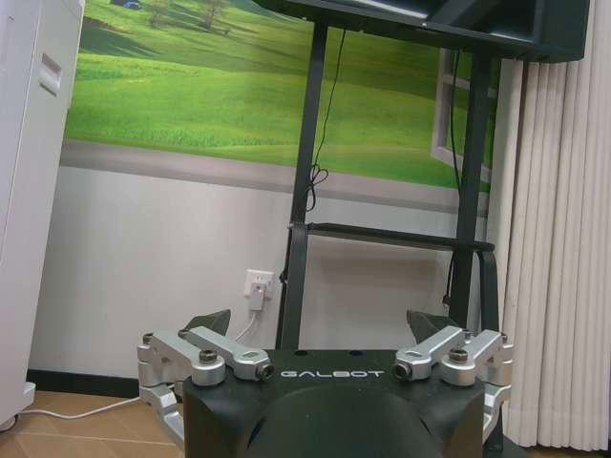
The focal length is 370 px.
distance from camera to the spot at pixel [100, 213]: 115.8 cm
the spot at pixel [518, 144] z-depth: 113.9 cm
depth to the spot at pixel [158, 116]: 117.9 cm
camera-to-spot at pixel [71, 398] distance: 109.2 cm
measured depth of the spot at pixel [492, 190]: 119.1 cm
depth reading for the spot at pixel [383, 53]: 123.6 cm
